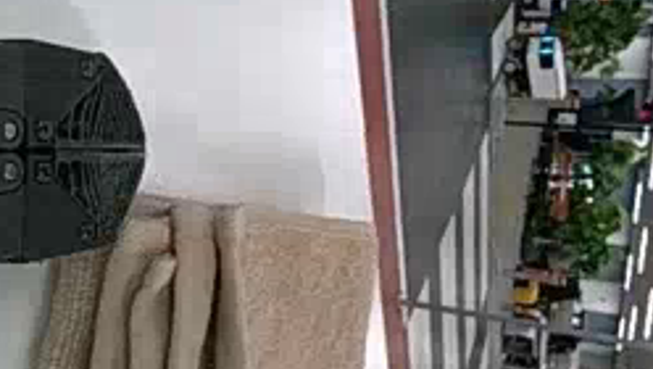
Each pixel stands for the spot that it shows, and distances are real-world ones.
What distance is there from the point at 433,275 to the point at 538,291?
4101 mm

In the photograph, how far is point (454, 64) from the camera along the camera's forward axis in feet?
13.515

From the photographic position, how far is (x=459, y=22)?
419.1 cm

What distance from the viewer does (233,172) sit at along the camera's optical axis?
30.8 centimetres

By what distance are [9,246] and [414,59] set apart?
312.5cm

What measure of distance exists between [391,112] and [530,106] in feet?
14.345

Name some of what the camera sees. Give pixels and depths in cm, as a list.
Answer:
- towel [304,338]: 32.8 cm

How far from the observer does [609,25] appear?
7.213 metres

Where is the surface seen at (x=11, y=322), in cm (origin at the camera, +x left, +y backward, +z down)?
(12.7, -23.4, 5.6)

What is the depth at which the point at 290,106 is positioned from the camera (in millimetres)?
348

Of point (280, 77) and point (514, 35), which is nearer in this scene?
point (280, 77)

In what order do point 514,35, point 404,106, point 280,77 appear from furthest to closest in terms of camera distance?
point 514,35 > point 404,106 > point 280,77

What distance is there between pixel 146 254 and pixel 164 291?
0.056 feet

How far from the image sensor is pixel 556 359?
831.3 centimetres

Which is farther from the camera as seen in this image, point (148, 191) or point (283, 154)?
point (283, 154)

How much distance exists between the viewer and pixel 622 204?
7.868m

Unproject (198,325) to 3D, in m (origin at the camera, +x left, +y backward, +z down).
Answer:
(0.054, -0.244, 0.059)

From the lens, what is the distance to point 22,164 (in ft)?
0.549
